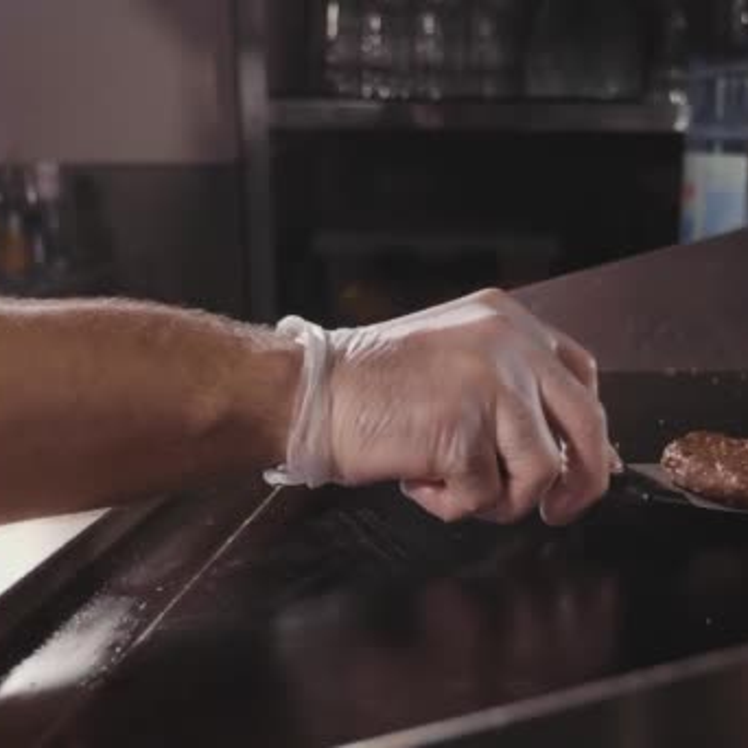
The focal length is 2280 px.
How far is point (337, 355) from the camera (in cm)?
114.8
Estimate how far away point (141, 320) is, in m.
1.121
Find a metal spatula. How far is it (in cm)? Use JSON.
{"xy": [674, 495], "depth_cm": 126.3}
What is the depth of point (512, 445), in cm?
114.0
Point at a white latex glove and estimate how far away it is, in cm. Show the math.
Location: (456, 410)
Edges: (302, 392), (604, 431)
Size in pixels = sqrt((604 - 302)^2 + (431 - 392)^2) = 305 px
Actual size ≈ 15.2 cm
Depth = focal length * actual size / size in pixels = 2280 * 15.2 / 305 = 113.6 cm
